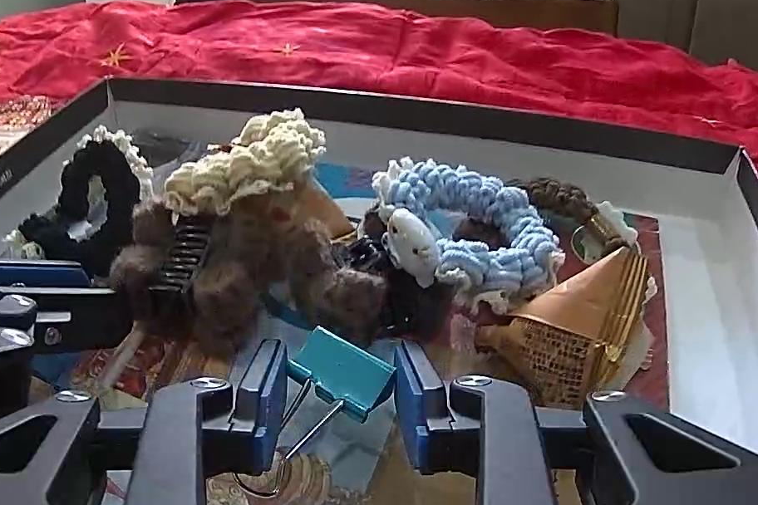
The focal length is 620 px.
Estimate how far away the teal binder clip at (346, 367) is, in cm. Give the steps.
Actual size ≈ 1.4 cm
Endpoints: (325, 402), (358, 348)
Apparent size = √((358 - 325)² + (402 - 348)²) = 63 px
Depth = focal length × actual size / apparent size = 620 × 1.4 / 63 = 13.8 cm
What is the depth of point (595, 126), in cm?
25.1
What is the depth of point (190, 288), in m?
0.183
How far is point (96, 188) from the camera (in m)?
0.242
